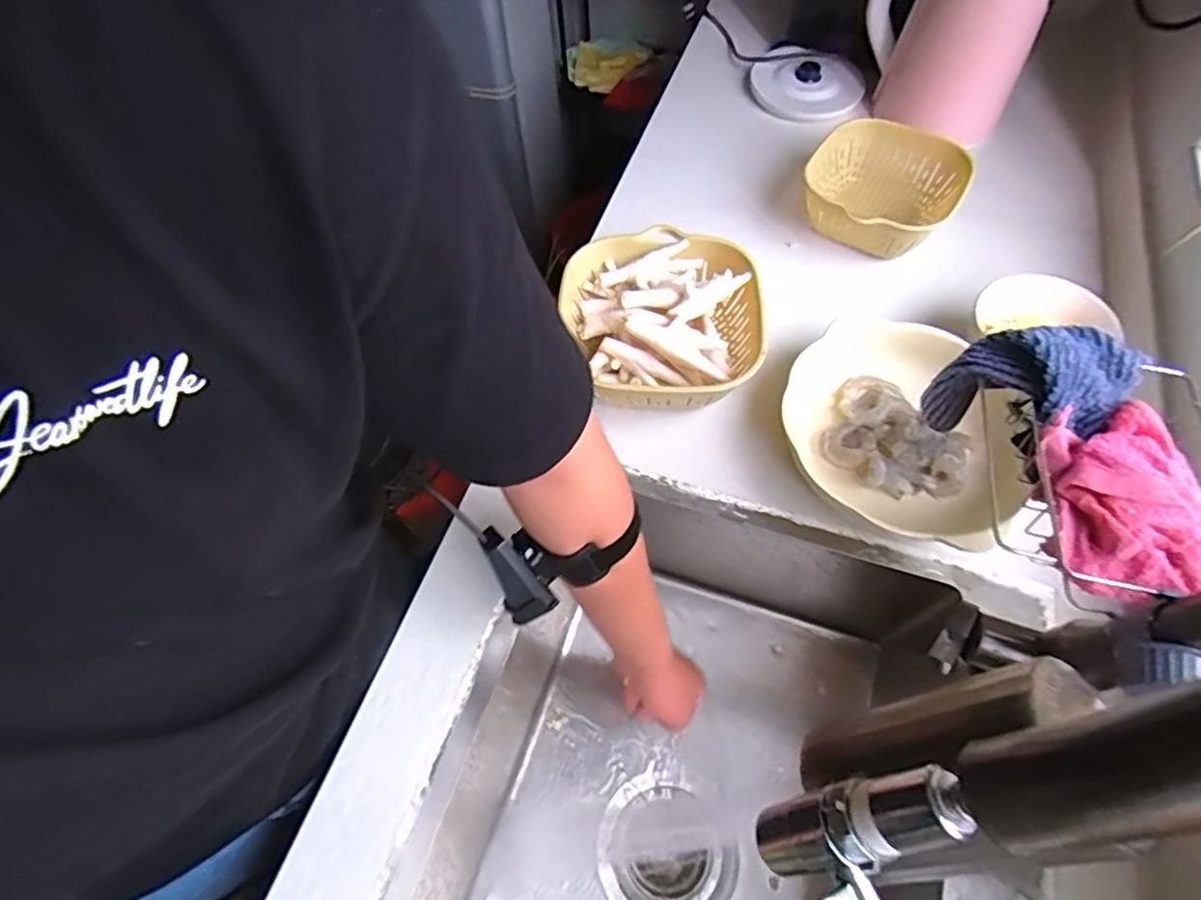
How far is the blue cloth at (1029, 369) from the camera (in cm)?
46.8
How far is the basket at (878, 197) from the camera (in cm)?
74.5
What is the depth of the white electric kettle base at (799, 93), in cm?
87.4
